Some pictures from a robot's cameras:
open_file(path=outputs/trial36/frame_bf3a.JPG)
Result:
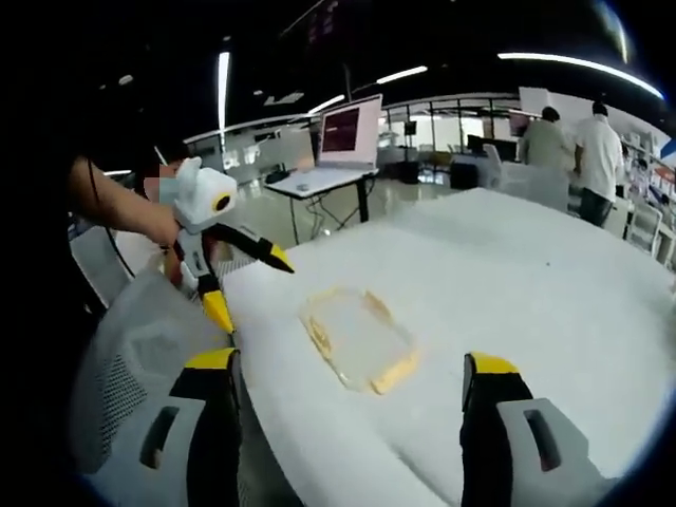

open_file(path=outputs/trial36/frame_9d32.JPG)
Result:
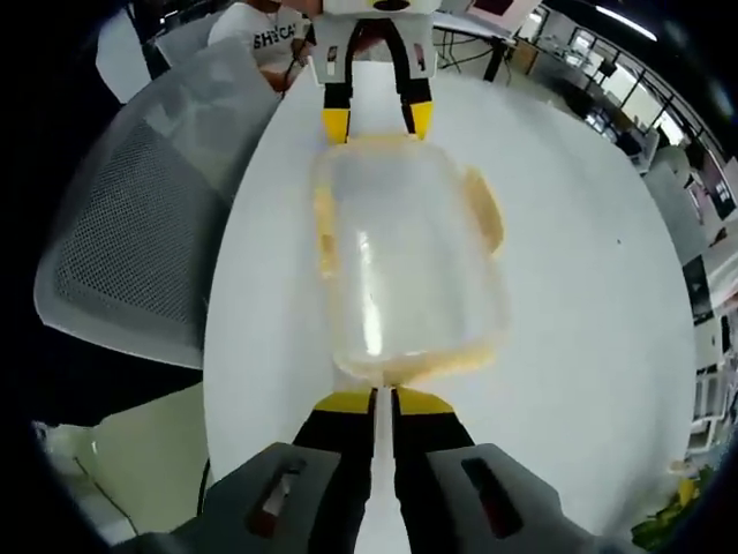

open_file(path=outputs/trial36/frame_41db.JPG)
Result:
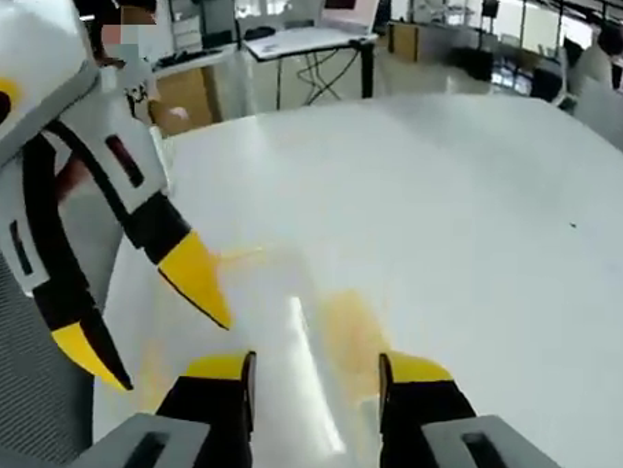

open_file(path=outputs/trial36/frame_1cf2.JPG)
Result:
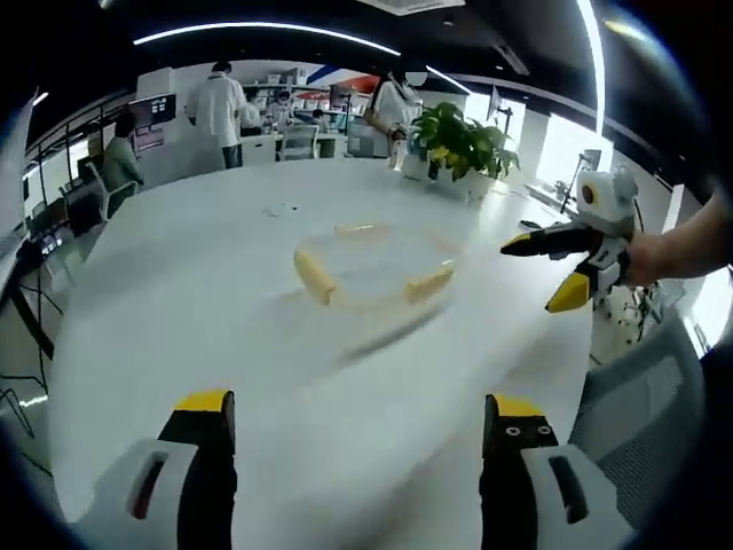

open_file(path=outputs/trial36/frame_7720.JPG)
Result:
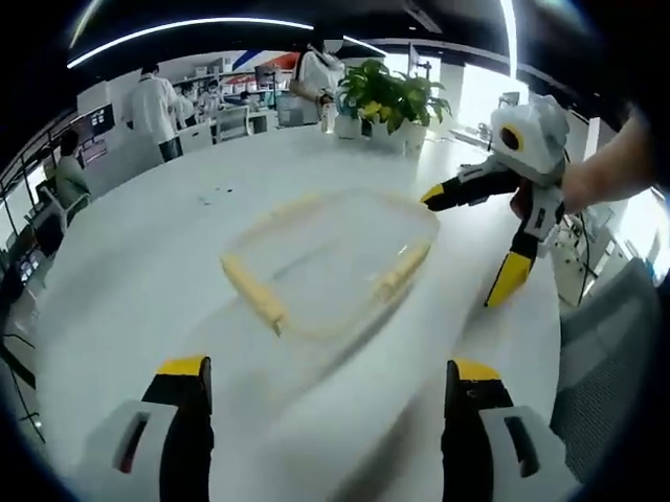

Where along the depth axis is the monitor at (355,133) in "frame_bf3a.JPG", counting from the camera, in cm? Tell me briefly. Approximately 65.8 centimeters.
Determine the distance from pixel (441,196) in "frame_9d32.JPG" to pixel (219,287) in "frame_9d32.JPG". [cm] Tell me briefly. Just about 24.8 centimeters.
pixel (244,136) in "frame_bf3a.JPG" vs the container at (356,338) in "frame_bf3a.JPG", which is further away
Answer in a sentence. Pixel (244,136) in "frame_bf3a.JPG", it's more distant.
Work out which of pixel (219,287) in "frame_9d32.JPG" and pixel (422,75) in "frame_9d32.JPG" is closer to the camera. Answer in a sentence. The nearer one is pixel (422,75) in "frame_9d32.JPG".
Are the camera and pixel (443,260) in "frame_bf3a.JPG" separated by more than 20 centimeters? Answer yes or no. yes
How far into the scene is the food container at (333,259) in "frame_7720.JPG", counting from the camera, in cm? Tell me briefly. 25.5 centimeters from the camera.
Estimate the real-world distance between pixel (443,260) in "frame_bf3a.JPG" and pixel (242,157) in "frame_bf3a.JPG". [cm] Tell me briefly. Roughly 557.2 centimeters.
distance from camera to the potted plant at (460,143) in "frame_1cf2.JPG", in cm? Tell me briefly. Looks like 63.8 centimeters.
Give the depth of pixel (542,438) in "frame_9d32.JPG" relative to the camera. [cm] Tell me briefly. 16.6 centimeters, roughly.
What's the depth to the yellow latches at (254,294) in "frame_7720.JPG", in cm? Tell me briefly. About 11.8 centimeters from the camera.
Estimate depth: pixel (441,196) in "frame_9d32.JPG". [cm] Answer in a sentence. Its depth is about 25.3 centimeters.
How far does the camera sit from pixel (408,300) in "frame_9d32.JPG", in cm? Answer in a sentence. I'd estimate 20.6 centimeters.
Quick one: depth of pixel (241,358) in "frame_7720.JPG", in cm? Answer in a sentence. It's about 15.8 centimeters away.
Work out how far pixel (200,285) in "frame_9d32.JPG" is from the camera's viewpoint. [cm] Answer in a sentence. Pixel (200,285) in "frame_9d32.JPG" sits about 20.6 centimeters away.
